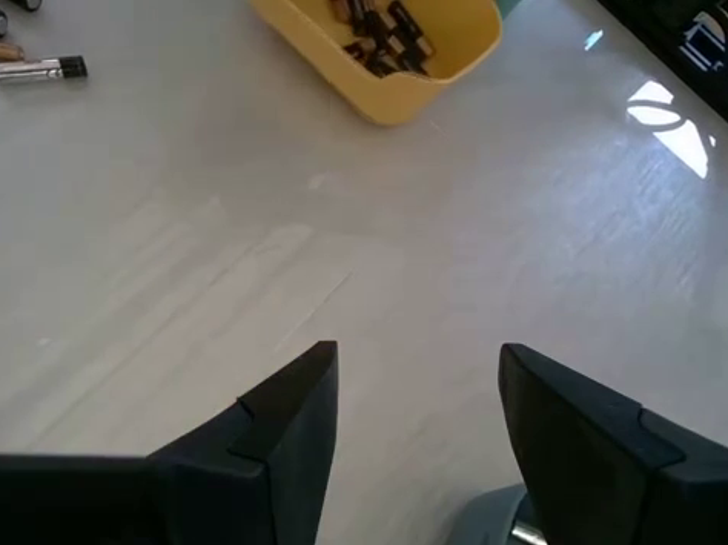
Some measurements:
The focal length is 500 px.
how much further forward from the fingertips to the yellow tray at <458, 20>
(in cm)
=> 27.5 cm
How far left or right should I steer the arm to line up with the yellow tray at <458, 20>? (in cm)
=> right by 5.5 cm
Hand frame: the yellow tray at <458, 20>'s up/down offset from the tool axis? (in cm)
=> up by 10.5 cm
